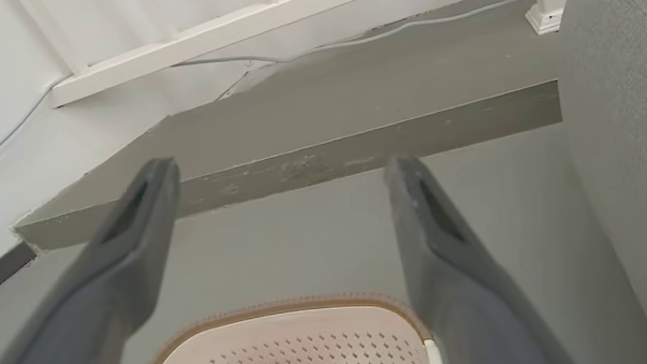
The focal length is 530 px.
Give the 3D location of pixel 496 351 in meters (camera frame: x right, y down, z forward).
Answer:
(0.022, 0.022, 0.074)

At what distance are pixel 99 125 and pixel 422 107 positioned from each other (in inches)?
24.34

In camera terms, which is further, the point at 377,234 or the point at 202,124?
the point at 202,124

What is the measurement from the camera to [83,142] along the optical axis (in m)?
0.978

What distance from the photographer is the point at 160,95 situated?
3.437ft

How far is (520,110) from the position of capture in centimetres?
74.9

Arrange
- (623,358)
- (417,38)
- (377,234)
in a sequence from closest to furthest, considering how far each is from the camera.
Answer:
(623,358)
(377,234)
(417,38)

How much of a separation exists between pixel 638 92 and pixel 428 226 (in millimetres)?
327

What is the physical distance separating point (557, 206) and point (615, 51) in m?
0.310

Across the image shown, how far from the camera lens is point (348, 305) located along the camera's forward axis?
491 millimetres

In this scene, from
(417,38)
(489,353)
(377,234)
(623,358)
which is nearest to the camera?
(489,353)

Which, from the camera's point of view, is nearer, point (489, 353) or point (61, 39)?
point (489, 353)

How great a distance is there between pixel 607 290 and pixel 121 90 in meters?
0.848

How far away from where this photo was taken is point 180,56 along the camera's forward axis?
84.8cm

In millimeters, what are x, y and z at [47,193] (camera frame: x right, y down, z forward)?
(-530, 25, 970)

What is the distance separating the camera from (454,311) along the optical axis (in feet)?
0.267

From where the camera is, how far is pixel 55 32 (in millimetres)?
833

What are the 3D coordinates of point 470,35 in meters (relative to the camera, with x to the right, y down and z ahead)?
(0.242, -0.241, 0.875)

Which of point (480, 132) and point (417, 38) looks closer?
point (480, 132)

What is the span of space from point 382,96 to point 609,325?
438 millimetres

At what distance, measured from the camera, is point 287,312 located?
515 millimetres

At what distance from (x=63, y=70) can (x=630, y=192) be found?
0.884m

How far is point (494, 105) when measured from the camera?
74.7 cm
